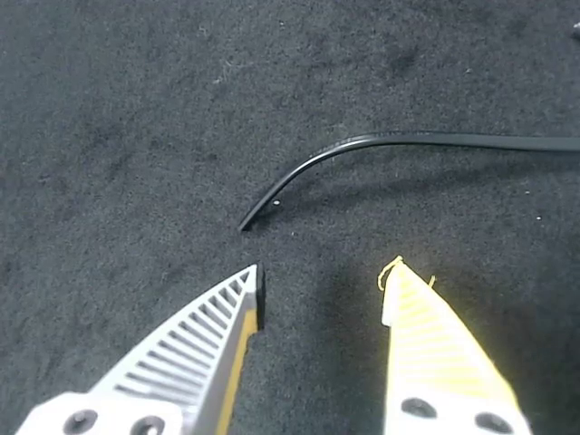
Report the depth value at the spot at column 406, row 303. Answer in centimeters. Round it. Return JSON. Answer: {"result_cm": 11}
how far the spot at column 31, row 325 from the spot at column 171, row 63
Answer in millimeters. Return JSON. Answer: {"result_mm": 126}
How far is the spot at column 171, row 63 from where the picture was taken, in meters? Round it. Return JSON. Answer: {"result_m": 0.19}
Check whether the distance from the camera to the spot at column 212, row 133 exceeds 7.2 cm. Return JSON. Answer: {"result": true}
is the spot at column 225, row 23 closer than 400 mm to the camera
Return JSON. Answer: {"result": true}
